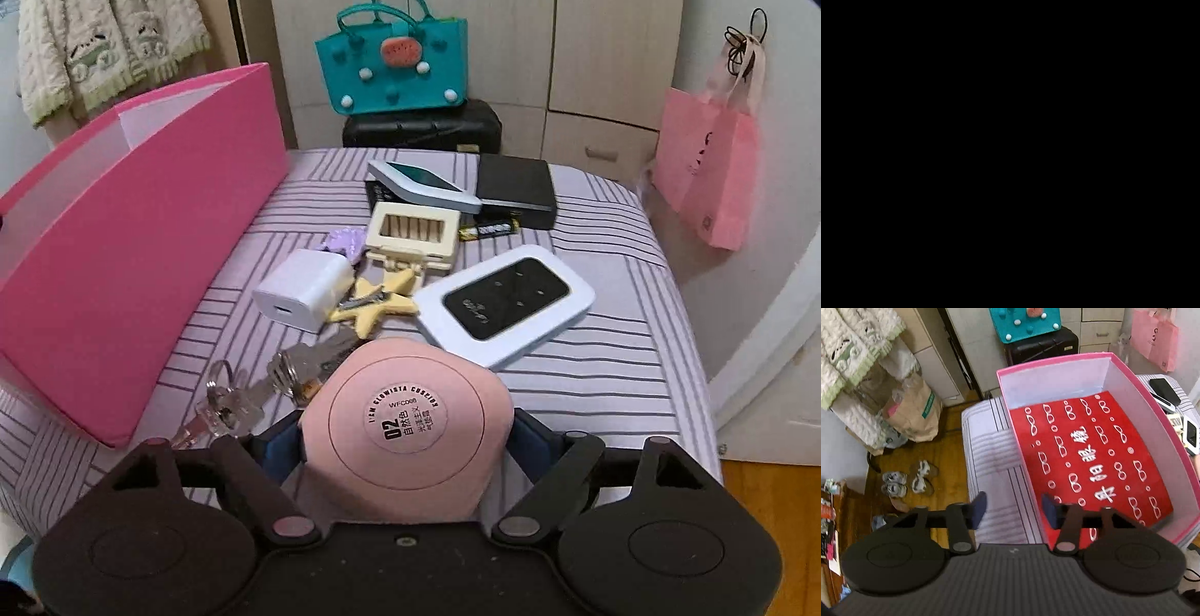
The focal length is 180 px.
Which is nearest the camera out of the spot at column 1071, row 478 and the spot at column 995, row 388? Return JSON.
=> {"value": "spot at column 1071, row 478"}
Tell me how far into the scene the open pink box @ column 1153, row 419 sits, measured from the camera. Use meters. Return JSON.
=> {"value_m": 0.196}
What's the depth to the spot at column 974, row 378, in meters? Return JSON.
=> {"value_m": 1.035}
